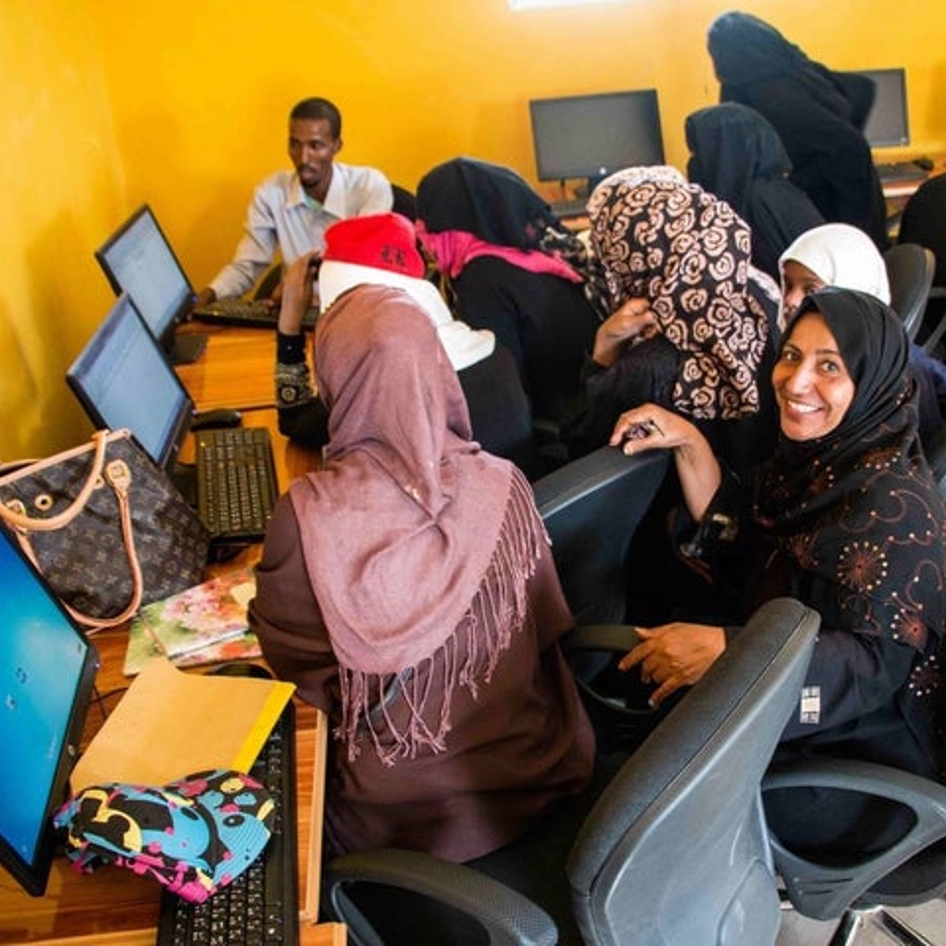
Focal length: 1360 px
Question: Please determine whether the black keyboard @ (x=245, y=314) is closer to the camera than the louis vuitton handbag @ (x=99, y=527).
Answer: No.

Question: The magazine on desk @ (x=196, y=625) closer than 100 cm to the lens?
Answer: No.

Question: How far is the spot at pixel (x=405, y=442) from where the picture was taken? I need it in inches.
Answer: Approx. 64.0 in.

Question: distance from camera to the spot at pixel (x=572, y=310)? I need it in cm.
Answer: Approx. 251.4 cm.

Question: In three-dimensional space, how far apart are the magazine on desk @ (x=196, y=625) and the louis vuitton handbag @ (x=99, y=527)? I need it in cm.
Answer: Approx. 17.8 cm.

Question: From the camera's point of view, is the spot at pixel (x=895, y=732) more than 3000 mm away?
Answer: No.

